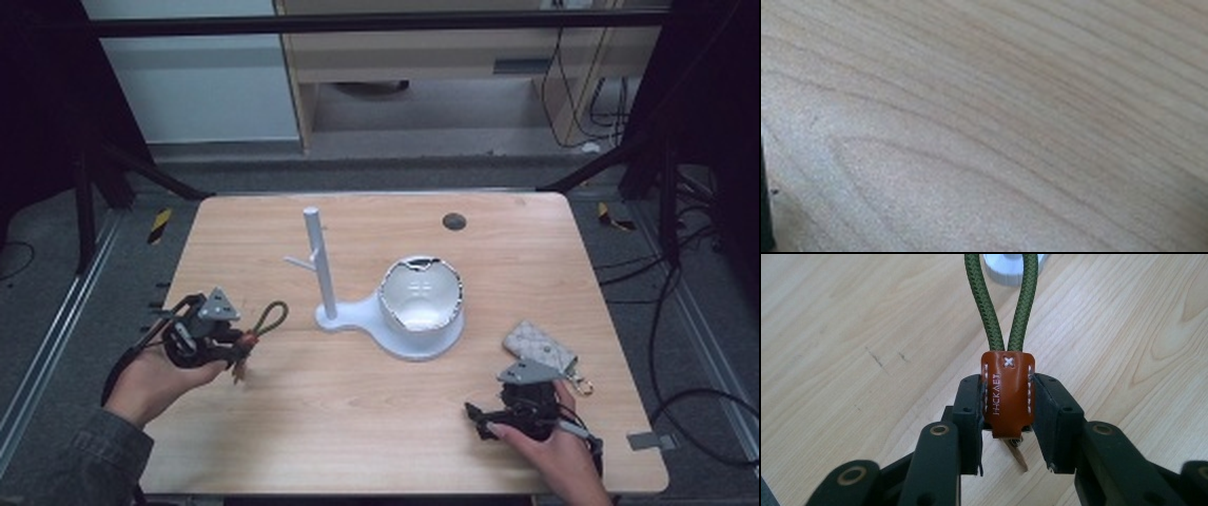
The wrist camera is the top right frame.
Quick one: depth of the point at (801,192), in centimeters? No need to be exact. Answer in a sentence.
From the viewpoint of this photo, the point at (801,192) is 10 centimeters away.
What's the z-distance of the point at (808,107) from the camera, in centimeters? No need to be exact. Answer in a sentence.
In this image, the depth of the point at (808,107) is roughly 11 centimeters.
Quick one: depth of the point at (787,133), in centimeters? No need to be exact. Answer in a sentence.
The z-distance from the camera to the point at (787,133) is 10 centimeters.
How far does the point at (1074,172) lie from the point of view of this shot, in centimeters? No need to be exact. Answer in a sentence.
From where the picture was taken, the point at (1074,172) is about 10 centimeters away.
